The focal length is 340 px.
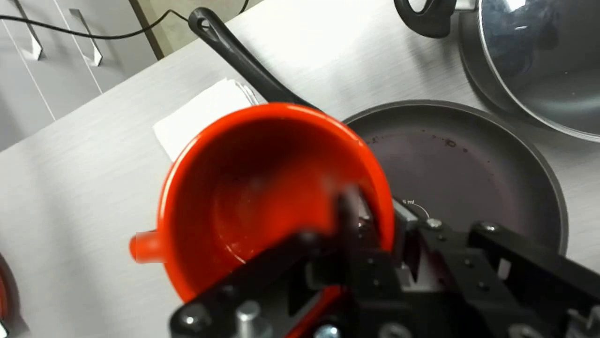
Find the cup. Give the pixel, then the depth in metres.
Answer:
[234,188], 0.202 metres

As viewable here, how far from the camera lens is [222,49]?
37.7 cm

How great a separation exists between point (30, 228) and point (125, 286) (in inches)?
7.66

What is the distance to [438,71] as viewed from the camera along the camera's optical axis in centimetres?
40.5

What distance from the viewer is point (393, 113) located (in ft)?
1.28

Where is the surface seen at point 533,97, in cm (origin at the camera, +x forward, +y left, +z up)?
(38.3, -26.0, 8.1)

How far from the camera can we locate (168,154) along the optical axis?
0.50 metres

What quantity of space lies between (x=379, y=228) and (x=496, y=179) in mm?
333

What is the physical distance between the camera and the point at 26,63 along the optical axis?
2.790ft

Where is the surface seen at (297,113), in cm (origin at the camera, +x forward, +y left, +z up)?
(14.3, 0.1, 2.4)

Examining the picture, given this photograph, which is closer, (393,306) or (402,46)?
(393,306)

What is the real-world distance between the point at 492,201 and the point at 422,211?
8.3 centimetres

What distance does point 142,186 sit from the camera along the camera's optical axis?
52.4 centimetres

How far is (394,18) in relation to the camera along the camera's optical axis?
40.3 cm

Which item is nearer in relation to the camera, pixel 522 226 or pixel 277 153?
pixel 277 153

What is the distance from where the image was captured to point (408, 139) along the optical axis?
1.396ft

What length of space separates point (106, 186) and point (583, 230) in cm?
65.6

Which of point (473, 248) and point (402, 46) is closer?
point (473, 248)
